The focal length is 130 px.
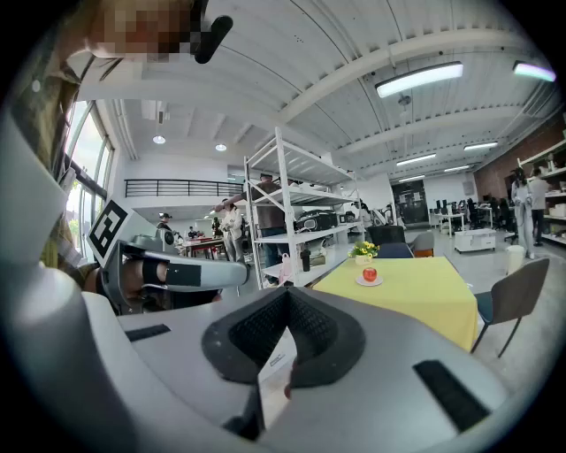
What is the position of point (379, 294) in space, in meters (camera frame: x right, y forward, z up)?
(0.445, 0.521, -0.339)

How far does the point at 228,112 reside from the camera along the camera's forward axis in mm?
1462

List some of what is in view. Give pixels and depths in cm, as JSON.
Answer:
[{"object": "apple", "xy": [369, 275], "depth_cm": 64.0}]

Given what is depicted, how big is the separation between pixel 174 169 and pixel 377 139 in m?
7.333

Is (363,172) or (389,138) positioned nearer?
(389,138)

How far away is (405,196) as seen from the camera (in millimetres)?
4526

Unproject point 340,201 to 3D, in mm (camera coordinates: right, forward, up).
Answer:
(890, 2100, 368)

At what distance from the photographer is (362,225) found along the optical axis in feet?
7.755

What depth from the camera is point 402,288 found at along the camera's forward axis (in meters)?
0.496

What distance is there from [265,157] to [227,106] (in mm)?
1031

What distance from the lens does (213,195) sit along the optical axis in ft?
19.789

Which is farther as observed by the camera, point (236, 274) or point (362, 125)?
point (362, 125)

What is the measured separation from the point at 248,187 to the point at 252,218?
0.362m

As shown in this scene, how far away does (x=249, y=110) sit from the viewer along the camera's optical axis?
4.976 ft

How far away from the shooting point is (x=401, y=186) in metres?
4.600

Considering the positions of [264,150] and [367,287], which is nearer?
[367,287]

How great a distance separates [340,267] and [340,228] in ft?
2.446

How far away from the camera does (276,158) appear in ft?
4.455
